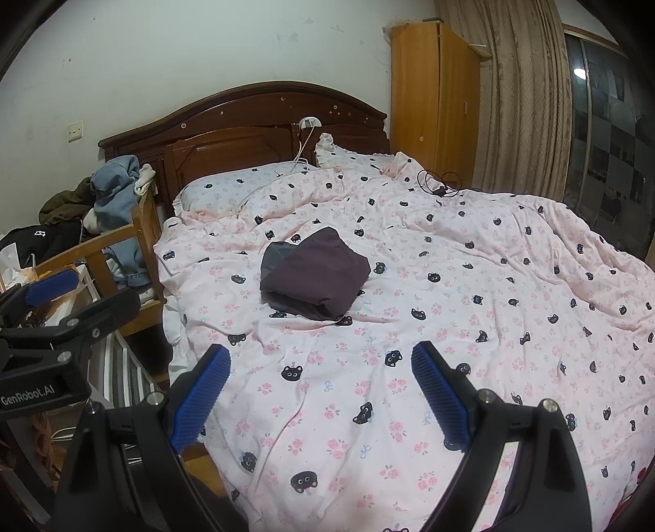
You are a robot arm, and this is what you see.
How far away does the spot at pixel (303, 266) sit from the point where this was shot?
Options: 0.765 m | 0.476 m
0.476 m

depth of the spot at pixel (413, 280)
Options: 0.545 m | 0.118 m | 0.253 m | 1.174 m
0.545 m

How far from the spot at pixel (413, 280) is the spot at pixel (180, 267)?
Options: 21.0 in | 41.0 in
21.0 in

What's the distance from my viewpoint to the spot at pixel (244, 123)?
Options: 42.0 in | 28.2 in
42.0 in

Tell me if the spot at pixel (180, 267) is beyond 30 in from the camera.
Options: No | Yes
No

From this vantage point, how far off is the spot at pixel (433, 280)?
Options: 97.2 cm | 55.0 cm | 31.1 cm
55.0 cm

